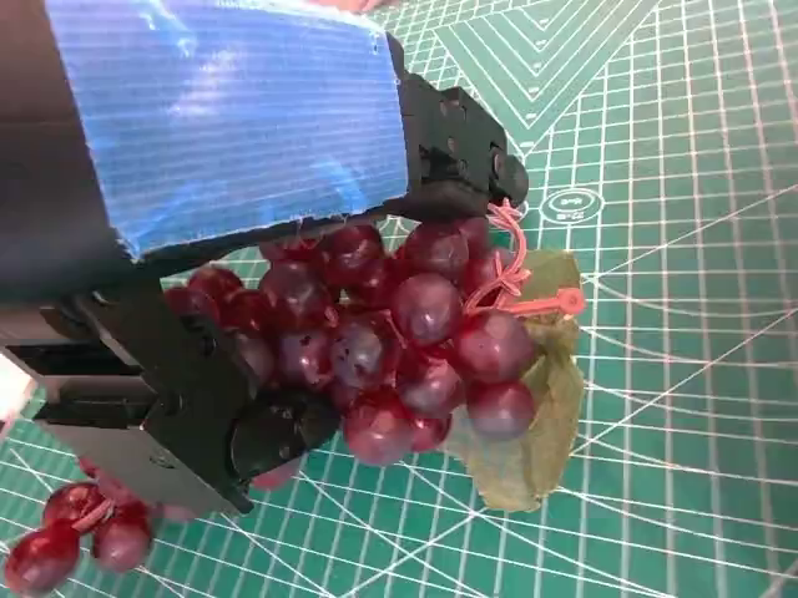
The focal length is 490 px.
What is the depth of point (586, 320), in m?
0.150
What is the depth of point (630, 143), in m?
0.183
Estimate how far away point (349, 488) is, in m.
0.149
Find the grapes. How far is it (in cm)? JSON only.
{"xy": [413, 338], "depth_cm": 11.1}
